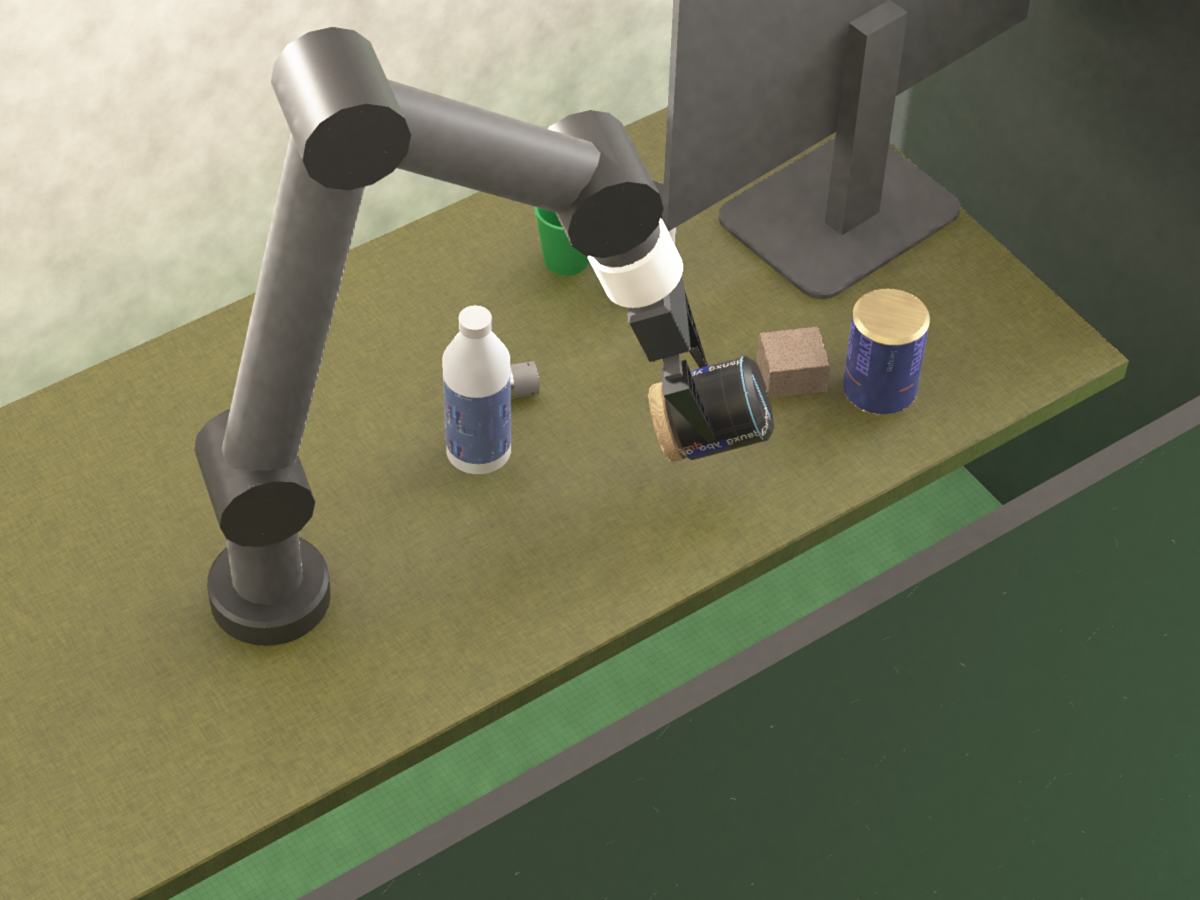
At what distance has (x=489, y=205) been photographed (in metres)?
2.67

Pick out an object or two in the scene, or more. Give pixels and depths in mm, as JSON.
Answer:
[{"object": "can", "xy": [885, 351], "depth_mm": 2419}, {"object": "bottle", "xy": [477, 395], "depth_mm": 2348}]

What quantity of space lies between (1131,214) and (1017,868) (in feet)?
2.73

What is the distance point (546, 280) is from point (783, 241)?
0.825 ft

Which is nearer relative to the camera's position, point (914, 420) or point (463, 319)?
point (463, 319)

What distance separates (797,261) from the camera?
2615 mm

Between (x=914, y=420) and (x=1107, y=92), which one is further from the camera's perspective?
(x=1107, y=92)

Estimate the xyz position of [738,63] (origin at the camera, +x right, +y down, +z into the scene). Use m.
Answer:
(0.129, -0.361, 2.365)

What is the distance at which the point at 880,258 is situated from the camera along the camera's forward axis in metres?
2.62

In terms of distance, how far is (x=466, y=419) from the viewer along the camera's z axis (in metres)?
2.38

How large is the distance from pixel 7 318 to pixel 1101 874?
1.20 m

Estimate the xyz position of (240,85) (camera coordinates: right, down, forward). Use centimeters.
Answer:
(-35.9, -36.4, 252.6)

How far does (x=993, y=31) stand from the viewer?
2649mm

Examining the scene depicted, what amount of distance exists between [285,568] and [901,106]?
111.6cm

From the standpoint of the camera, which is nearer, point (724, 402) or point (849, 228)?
point (724, 402)

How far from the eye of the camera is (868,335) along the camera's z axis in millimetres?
2416

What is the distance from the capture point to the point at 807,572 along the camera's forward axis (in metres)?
3.14

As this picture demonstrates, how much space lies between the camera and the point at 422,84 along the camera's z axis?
105.54 inches
